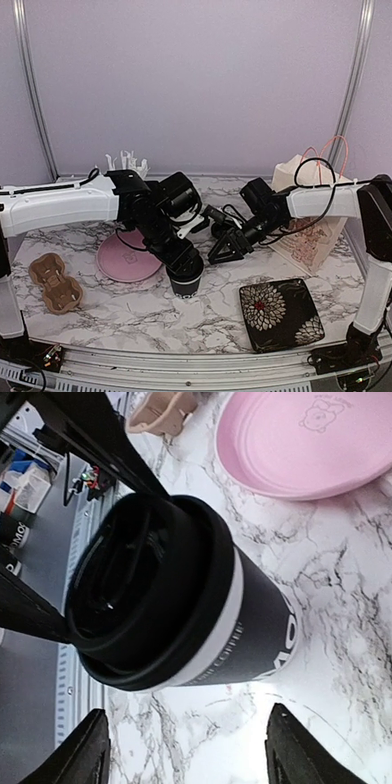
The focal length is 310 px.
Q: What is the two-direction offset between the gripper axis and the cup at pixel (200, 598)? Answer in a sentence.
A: In the wrist camera view, aligning the jaws with the cup at pixel (200, 598) takes a move of 0.4 centimetres right and 3.5 centimetres up.
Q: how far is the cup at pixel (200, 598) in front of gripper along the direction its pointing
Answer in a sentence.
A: Only counting the approach direction, the cup at pixel (200, 598) is forward of the fingertip plane by 2.4 centimetres.
